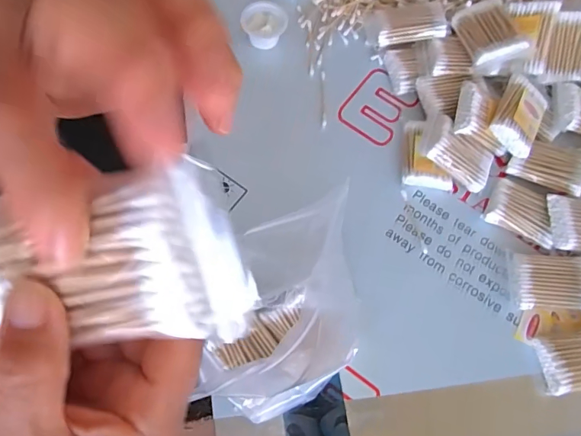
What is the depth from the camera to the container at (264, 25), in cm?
52.2
